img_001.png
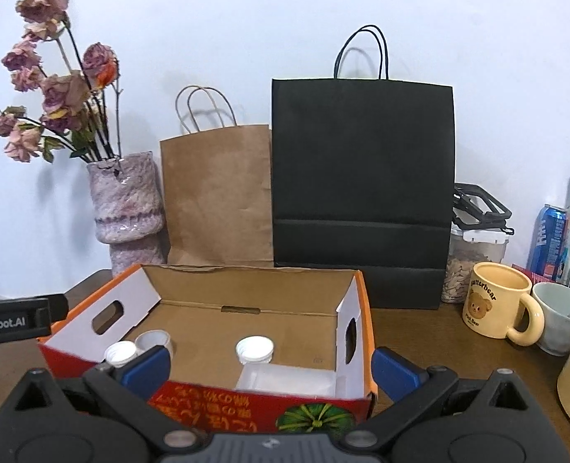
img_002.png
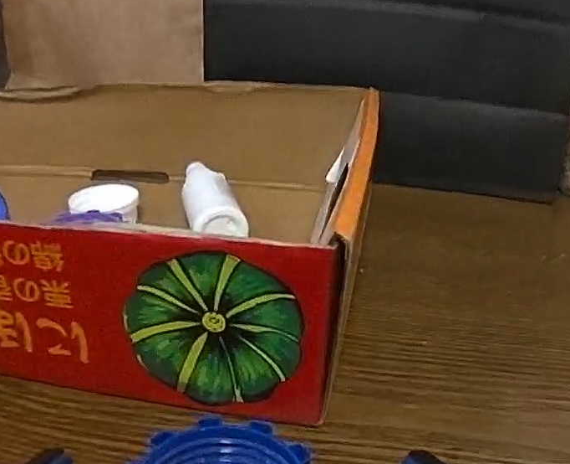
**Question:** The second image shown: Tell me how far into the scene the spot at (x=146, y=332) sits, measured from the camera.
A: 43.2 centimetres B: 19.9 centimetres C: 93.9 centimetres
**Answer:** B

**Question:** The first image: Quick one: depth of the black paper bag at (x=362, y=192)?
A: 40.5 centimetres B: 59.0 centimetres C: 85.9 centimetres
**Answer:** A

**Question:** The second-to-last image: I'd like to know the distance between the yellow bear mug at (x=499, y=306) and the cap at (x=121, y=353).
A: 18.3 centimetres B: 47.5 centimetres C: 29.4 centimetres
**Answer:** B

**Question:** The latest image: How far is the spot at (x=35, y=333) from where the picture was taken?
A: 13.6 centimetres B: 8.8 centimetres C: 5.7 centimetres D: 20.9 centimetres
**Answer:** D

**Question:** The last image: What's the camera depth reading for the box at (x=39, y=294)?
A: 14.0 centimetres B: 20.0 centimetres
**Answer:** B

